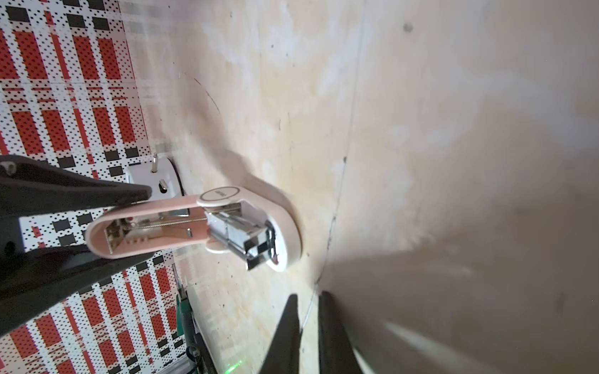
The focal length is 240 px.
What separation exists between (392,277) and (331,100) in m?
0.051

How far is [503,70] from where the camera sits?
0.126 feet

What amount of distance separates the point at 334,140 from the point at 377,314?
0.054 m

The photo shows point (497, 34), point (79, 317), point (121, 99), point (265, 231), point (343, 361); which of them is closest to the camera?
point (497, 34)

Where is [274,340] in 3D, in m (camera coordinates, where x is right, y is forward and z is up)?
(-0.007, 0.073, -0.042)

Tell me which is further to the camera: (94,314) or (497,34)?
(94,314)

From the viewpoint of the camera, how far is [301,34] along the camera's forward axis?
7.4 centimetres

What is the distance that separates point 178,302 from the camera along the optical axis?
0.516 m

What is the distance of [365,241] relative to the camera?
0.074 meters

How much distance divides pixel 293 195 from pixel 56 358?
75.4 cm

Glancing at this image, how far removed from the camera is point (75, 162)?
0.474m

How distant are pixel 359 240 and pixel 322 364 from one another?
35 mm

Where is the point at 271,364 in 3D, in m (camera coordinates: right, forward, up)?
(-0.007, 0.065, -0.043)

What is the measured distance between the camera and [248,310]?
0.190 m

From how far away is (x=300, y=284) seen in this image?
0.114 metres

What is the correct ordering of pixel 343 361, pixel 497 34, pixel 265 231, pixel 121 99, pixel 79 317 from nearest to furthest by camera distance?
1. pixel 497 34
2. pixel 343 361
3. pixel 265 231
4. pixel 121 99
5. pixel 79 317

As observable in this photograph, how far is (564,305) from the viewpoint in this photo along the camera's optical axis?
4.0cm

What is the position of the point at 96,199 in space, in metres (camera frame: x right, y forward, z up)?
(-0.099, 0.121, -0.005)

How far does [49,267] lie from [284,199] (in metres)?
0.145

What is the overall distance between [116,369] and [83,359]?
0.083 metres

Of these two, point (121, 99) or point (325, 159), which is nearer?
point (325, 159)

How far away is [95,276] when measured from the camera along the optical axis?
0.411 feet

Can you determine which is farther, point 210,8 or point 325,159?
point 210,8
